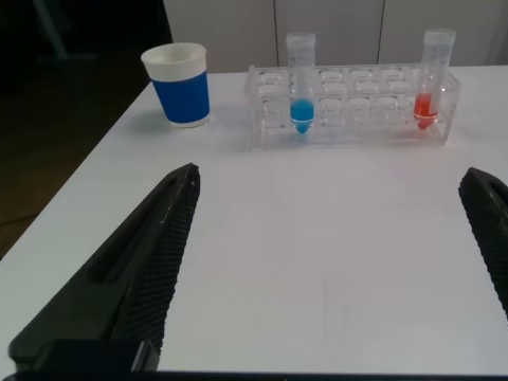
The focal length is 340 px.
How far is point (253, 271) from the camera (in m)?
0.280
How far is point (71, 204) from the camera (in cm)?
35.2
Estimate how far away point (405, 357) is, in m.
0.224
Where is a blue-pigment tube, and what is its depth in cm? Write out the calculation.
Position in the image: (301, 95)
Opposite edges: (301, 33), (301, 133)
Size in the image = 133 − 33 = 100 px
Real size ≈ 11.1 cm
Depth = focal length × real size ÷ size in the image = 340 × 11.1 ÷ 100 = 37.7 cm
